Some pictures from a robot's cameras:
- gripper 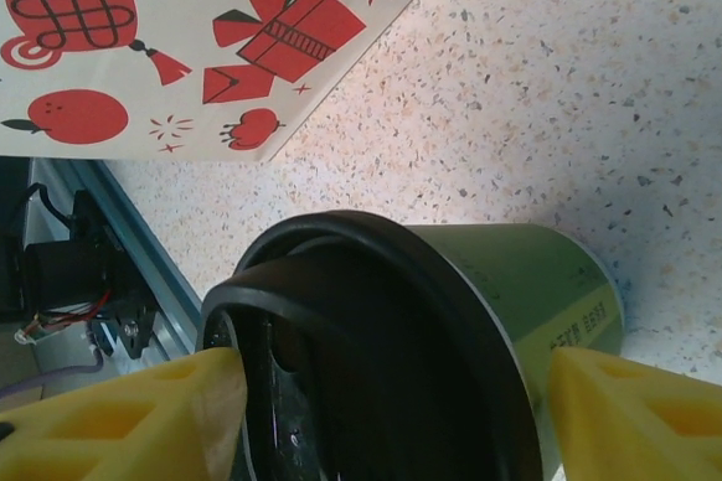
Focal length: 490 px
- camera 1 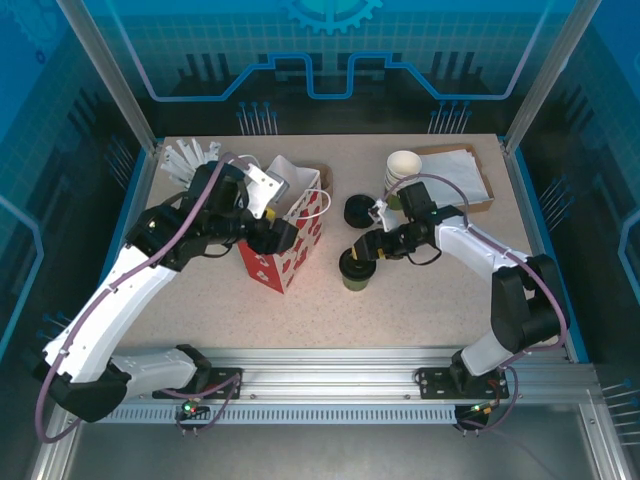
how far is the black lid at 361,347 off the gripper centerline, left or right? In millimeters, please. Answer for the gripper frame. Left: 5 mm.
